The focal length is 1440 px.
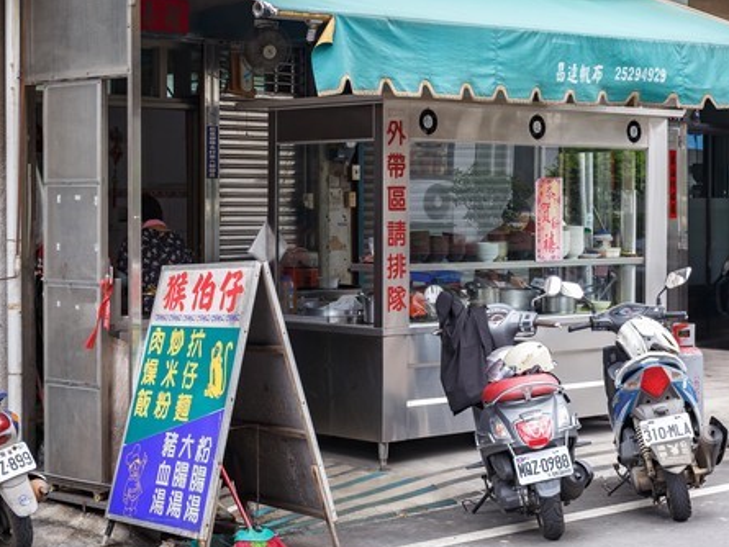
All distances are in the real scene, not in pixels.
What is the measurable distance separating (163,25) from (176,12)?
0.54 feet

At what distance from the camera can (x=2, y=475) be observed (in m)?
7.18

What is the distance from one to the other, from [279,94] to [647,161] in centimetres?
309

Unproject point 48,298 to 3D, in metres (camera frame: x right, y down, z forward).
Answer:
(-1.88, 0.15, 8.58)

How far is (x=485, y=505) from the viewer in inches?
339

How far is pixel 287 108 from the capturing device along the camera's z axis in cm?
1053

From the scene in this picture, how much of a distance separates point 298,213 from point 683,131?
3.40m

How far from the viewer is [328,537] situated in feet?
25.6

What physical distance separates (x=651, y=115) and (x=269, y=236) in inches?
130

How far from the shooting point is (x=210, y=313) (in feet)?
24.4

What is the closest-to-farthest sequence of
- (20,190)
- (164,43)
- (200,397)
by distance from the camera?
(200,397) → (20,190) → (164,43)

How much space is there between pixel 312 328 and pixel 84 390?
2.19 metres

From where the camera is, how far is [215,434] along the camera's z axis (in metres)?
7.14

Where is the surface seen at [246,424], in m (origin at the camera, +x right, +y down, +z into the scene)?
(-0.63, 0.81, 7.76)

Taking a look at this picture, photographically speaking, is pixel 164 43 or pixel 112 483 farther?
pixel 164 43

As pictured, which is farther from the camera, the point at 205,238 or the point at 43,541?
the point at 205,238

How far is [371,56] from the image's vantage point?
790cm

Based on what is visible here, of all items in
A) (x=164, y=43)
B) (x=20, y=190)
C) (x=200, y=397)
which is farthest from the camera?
(x=164, y=43)

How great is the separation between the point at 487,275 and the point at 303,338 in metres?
1.42

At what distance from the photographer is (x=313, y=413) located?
1009cm

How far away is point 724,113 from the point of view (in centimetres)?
1779

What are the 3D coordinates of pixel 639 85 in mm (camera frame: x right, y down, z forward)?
(1816, -1237, 9490)

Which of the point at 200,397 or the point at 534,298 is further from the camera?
the point at 534,298
